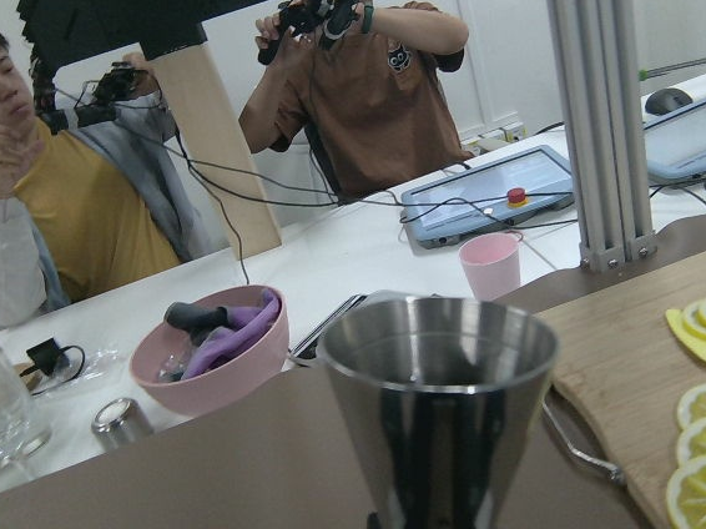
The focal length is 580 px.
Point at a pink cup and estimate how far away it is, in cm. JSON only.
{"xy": [489, 257], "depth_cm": 74.7}
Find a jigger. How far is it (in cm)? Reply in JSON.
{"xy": [469, 409], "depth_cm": 14.5}
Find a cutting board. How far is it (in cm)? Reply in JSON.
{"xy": [625, 372], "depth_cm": 42.5}
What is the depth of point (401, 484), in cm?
15.6
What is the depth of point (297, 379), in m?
0.554
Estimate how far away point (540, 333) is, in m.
0.206
